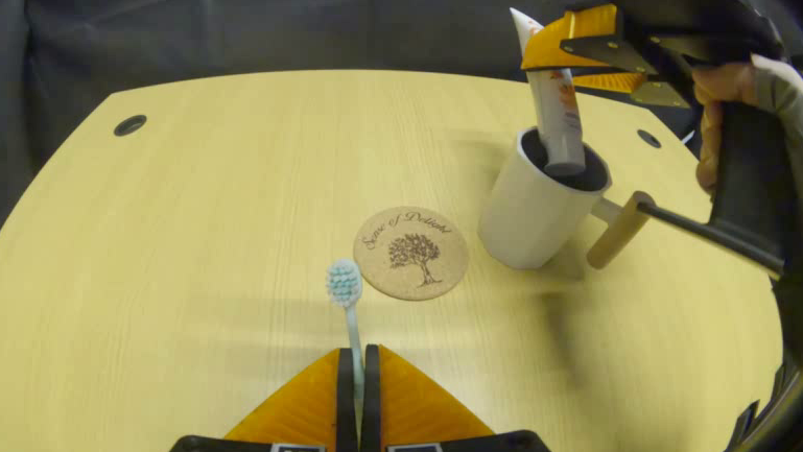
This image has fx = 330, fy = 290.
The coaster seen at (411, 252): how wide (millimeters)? Somewhere near 110 millimeters.
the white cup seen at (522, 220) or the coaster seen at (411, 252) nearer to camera the white cup
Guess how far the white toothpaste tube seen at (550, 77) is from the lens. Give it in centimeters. About 22.4 centimeters from the camera.
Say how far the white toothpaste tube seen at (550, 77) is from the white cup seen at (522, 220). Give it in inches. Around 5.6 inches.
